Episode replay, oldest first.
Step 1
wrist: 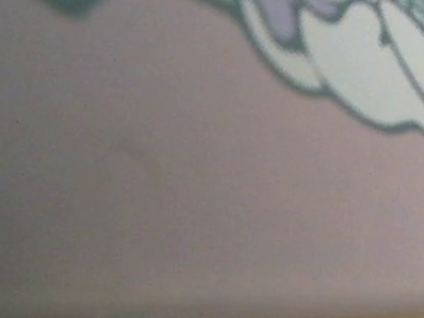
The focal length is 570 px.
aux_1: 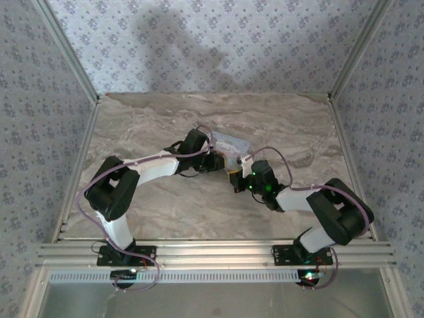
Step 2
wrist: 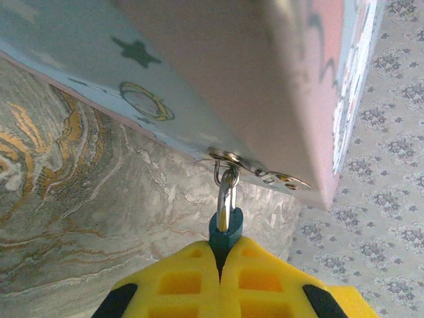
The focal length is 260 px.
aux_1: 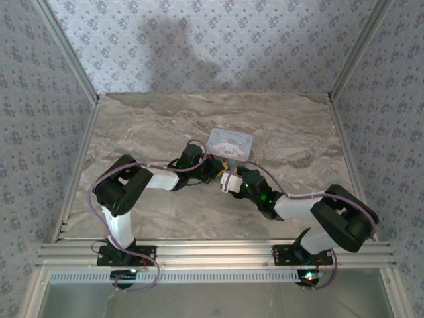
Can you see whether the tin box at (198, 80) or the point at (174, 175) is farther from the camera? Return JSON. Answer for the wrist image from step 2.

{"value": "point at (174, 175)"}

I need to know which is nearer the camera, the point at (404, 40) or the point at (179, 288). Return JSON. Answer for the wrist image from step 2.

{"value": "point at (179, 288)"}

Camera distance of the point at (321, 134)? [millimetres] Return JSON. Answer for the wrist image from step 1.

{"value_mm": 61}

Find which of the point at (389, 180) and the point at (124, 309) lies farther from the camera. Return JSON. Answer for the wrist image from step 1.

{"value": "point at (389, 180)"}

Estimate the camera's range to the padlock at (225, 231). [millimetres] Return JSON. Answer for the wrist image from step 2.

{"value_mm": 85}

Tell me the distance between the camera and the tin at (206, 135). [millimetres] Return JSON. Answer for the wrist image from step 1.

{"value_mm": 54}

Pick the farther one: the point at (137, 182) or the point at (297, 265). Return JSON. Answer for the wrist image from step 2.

{"value": "point at (297, 265)"}

